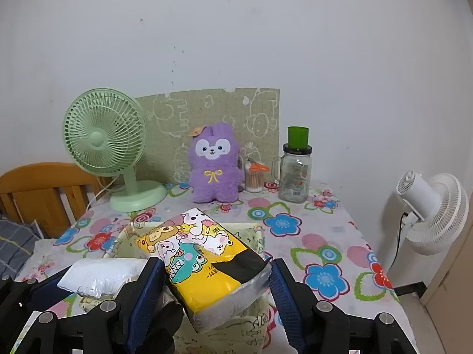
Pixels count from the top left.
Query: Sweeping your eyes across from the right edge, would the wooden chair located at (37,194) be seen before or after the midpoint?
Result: After
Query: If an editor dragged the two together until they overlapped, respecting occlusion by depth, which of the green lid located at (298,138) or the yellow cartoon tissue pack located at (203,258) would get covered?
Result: The green lid
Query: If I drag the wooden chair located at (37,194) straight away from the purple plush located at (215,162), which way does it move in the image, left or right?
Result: Left
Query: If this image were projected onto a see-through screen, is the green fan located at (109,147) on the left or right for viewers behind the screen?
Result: Right
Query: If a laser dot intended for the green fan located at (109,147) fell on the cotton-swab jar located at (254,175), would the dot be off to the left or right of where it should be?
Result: Right
